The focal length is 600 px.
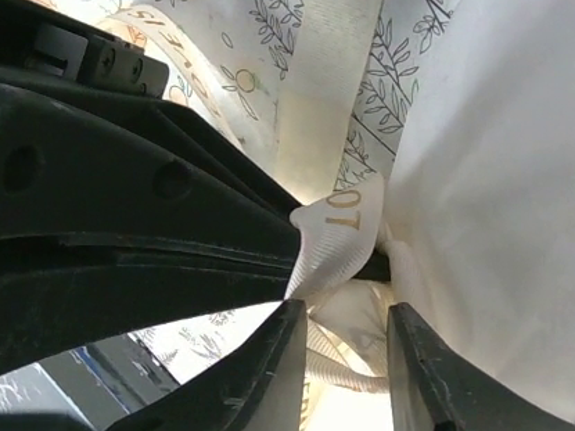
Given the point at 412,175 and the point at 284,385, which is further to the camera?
the point at 412,175

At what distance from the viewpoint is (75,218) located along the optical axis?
10.3 cm

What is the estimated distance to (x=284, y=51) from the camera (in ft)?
0.65

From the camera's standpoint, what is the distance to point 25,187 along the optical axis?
0.301ft

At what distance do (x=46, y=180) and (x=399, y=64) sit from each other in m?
0.11

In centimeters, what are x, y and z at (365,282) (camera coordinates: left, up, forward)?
(-2.1, -1.8, 16.2)

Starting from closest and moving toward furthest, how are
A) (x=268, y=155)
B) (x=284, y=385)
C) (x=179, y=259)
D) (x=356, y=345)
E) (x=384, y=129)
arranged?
1. (x=284, y=385)
2. (x=179, y=259)
3. (x=356, y=345)
4. (x=384, y=129)
5. (x=268, y=155)

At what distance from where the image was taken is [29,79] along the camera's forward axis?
0.10 m

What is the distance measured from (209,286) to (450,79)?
0.08 metres

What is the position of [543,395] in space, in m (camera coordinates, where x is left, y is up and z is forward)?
(-0.069, -0.048, 0.153)

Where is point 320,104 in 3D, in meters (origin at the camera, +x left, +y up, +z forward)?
(-0.011, 0.036, 0.197)

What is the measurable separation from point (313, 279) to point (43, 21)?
81 mm

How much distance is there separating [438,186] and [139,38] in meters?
0.14

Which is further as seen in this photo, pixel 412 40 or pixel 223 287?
pixel 412 40

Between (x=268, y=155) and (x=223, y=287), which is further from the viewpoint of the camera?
(x=268, y=155)

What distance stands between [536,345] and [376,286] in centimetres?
4.6

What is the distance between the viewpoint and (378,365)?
158 millimetres

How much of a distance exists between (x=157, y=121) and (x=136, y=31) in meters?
0.10

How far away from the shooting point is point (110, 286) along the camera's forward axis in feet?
0.38

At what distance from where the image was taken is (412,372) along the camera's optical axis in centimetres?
9.5

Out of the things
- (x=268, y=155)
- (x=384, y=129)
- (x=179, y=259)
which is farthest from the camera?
(x=268, y=155)

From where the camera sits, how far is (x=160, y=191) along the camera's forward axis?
0.388 feet

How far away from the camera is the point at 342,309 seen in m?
0.15
